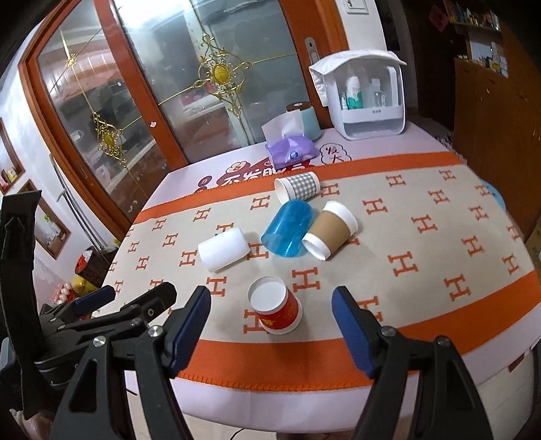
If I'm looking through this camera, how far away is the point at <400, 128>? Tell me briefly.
The point at <400, 128> is at a depth of 59cm.

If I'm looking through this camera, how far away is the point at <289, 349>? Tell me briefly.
The point at <289, 349> is at a depth of 26cm.

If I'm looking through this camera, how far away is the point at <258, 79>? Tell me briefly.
The point at <258, 79> is at a depth of 68cm.

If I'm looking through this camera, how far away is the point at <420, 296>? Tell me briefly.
The point at <420, 296> is at a depth of 25cm.

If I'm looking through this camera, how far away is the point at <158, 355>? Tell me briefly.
The point at <158, 355> is at a depth of 6cm.

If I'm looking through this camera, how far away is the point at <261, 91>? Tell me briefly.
The point at <261, 91> is at a depth of 72cm.

